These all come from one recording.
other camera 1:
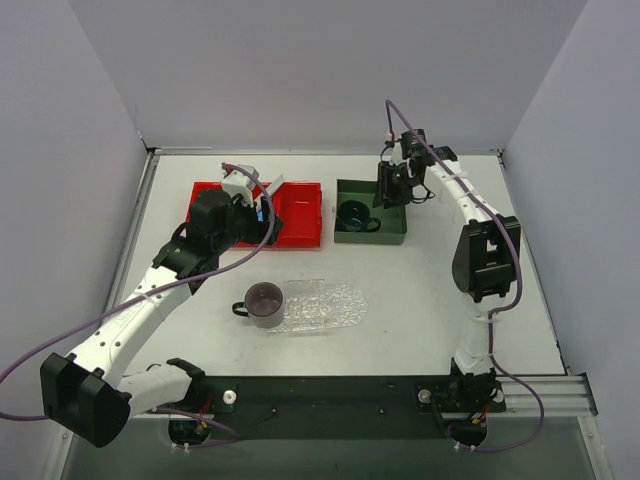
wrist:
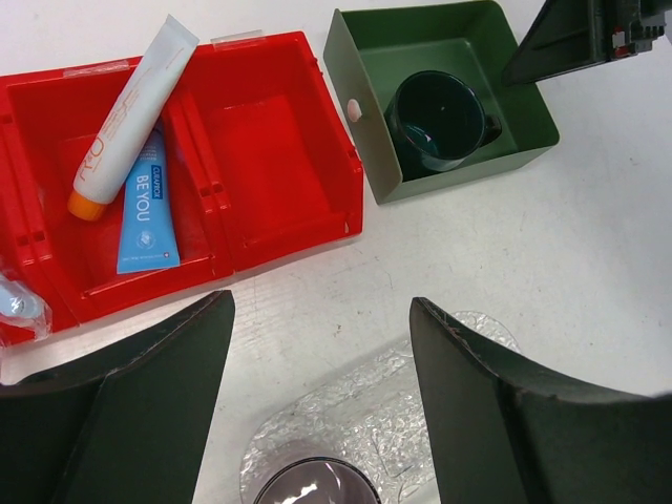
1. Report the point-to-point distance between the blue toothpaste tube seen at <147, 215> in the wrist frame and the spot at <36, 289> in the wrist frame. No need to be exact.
Best guess: 91 mm.
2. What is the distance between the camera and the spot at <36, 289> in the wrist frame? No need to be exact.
Maybe 277 mm.
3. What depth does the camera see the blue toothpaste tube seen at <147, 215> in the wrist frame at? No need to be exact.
About 324 mm from the camera.
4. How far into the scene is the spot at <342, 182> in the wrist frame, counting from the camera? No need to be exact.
It's roughly 359 mm from the lens.
